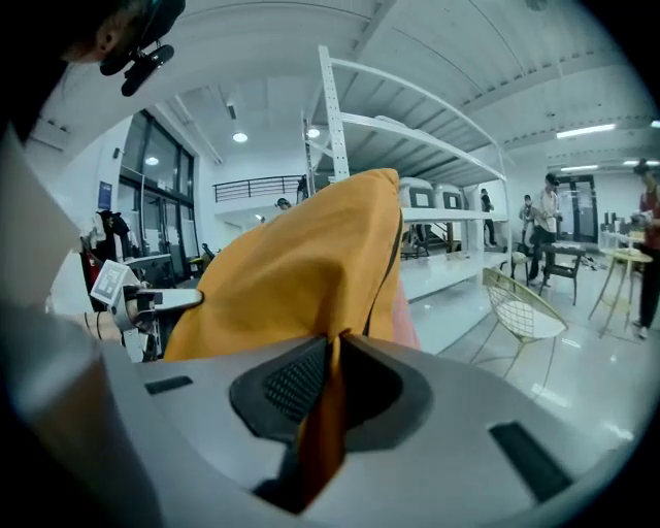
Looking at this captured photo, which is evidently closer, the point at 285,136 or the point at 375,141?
the point at 375,141

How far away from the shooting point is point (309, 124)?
37.81 inches

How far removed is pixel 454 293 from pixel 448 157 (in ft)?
4.72

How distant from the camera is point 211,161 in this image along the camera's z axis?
4.42 m

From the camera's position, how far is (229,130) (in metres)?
3.63

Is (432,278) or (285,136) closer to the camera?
(432,278)

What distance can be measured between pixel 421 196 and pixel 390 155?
0.33 meters

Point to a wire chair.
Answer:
(521, 310)

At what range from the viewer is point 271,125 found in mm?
4036

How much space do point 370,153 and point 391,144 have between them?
0.483 ft

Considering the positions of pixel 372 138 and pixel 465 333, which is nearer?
pixel 372 138

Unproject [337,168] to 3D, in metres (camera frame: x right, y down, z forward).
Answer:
(0.011, -0.332, 0.514)

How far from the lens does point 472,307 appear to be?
118.6 cm

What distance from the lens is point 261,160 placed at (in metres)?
4.93

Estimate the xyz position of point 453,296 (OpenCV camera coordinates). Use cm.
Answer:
(132.3, 40.4, 146.7)

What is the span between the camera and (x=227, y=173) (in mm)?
4729

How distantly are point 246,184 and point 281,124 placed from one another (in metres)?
2.48

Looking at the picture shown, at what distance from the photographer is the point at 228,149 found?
14.535ft
